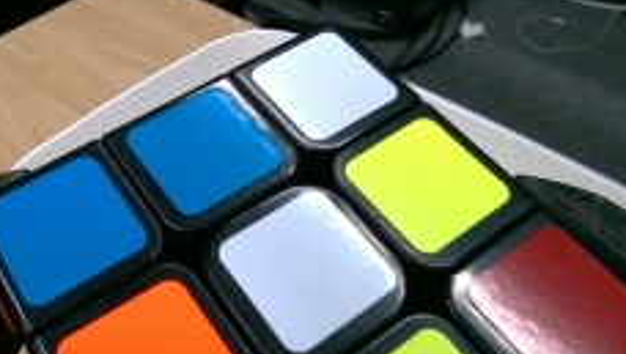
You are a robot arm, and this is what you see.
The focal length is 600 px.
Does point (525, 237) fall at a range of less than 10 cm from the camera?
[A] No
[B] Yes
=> B
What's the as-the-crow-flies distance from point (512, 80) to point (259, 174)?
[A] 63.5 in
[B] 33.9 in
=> A
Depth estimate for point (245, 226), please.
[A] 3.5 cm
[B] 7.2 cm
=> B
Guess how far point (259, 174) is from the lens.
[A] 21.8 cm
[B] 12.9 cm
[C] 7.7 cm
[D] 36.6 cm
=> C
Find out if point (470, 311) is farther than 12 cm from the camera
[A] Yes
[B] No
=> B
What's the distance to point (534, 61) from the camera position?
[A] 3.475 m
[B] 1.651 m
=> B
